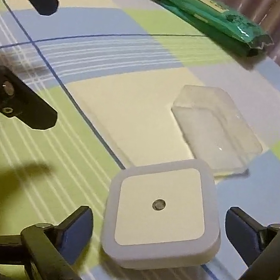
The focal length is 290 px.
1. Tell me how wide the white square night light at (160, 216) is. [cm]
5.4
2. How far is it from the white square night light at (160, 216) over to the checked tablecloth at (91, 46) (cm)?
21.7
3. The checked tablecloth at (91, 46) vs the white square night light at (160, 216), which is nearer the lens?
white square night light
